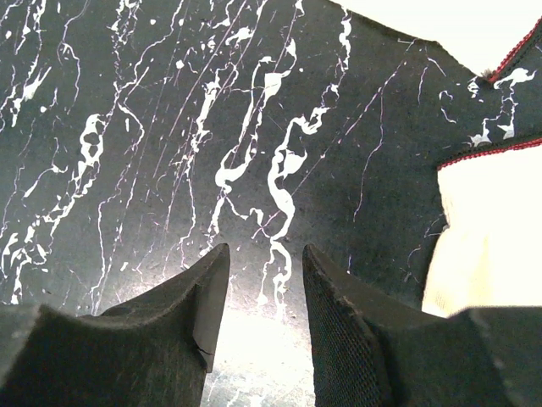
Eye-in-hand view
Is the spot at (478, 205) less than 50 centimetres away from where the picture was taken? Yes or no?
yes

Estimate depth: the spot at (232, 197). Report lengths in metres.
approximately 0.243 metres

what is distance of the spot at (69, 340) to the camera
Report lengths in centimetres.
approximately 3.6 centimetres

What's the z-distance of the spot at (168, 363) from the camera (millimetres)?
approximately 63 millimetres

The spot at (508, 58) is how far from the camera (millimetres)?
approximately 198 millimetres

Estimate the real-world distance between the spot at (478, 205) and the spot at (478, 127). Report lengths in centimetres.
approximately 5.3 centimetres

